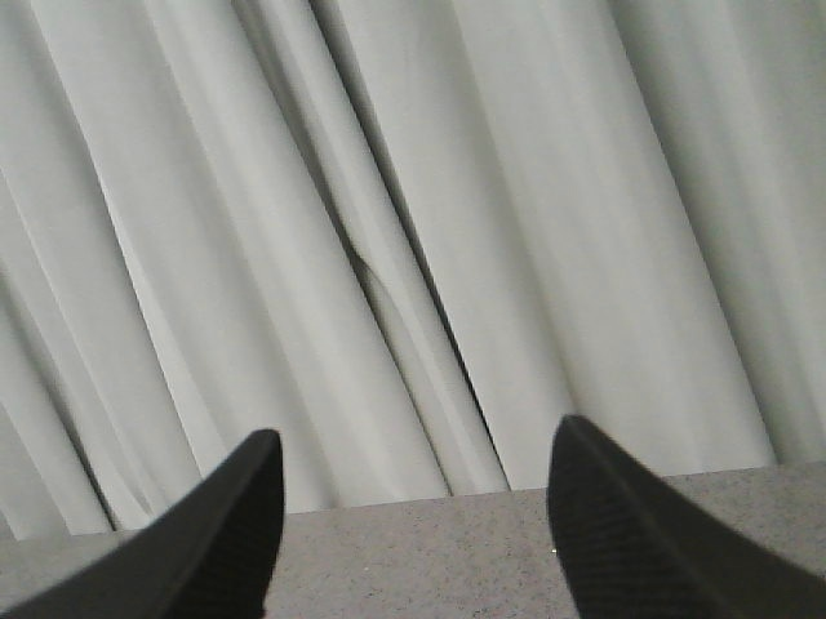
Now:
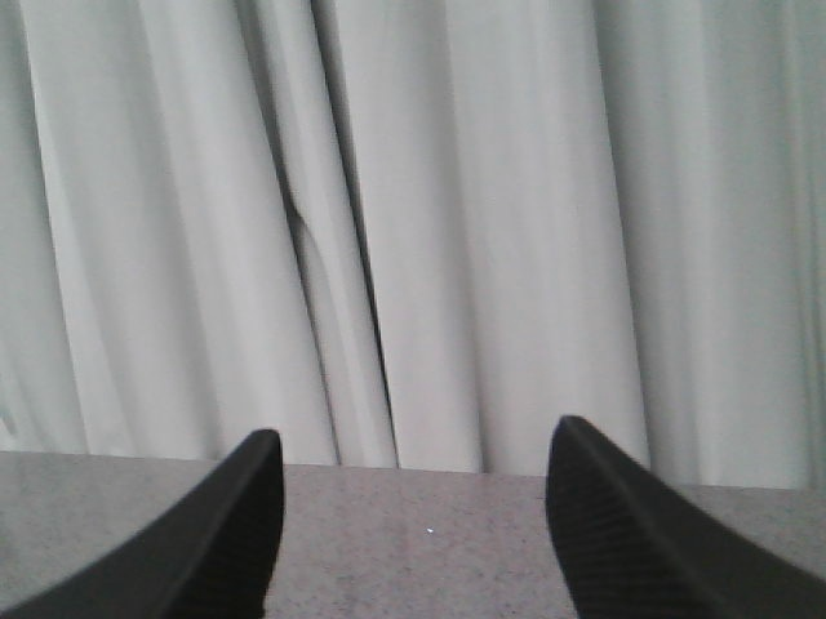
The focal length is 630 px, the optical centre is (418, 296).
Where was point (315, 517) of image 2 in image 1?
[438, 553]
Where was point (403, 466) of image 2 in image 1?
[514, 488]
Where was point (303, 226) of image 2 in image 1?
[369, 271]
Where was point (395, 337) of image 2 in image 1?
[480, 362]
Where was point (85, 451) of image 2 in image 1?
hidden
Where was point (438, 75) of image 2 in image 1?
[470, 101]
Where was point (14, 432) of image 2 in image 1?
[149, 510]
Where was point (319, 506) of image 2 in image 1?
[439, 541]
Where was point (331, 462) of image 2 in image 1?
[443, 494]
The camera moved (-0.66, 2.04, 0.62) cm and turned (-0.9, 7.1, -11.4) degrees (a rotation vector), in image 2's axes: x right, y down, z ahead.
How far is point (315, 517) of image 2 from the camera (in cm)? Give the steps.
In image 1: (438, 553)
Lens distortion: small
With the camera's turn undone = (438, 553) rotated by (0.9, -7.1, 11.4) degrees = (310, 535)
Disparity in y = 535 - 517 = 18 px
Pixels from centre = 535 - 296 = 239 px
Depth = (focal length * move down - pixels from centre * move ahead) / disparity = (630 * 2.04 - 239 * 0.62) / 18 = (1285.2 - 148.18) / 18 = 1137.02 / 18 = 63.2 cm
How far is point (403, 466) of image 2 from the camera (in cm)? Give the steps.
In image 1: (514, 488)
Lens distortion: small
With the camera's turn undone = (514, 488) rotated by (0.9, -7.1, 11.4) degrees = (397, 483)
Disparity in y = 483 - 466 = 17 px
Pixels from centre = 483 - 296 = 187 px
Depth = (focal length * move down - pixels from centre * move ahead) / disparity = (630 * 2.04 - 187 * 0.62) / 17 = (1285.2 - 115.94) / 17 = 1169.26 / 17 = 68.8 cm
